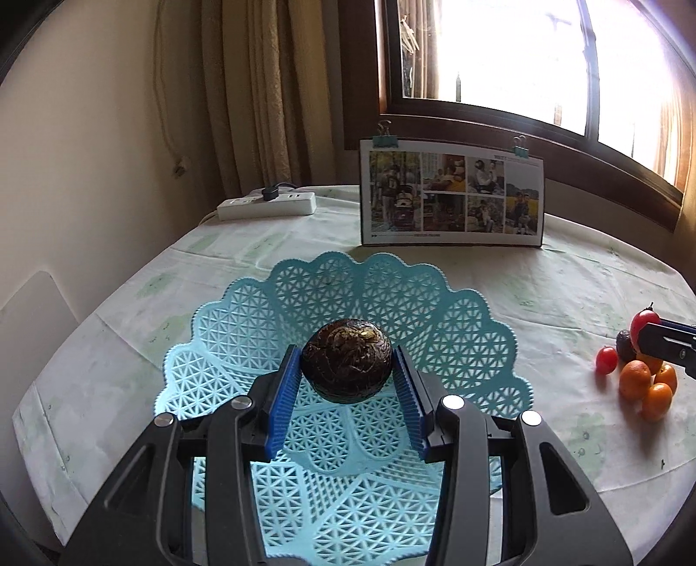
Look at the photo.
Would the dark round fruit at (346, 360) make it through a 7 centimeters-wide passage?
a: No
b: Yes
b
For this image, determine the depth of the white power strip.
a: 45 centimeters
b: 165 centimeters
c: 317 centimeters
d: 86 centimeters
a
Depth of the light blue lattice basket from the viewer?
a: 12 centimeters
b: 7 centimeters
a
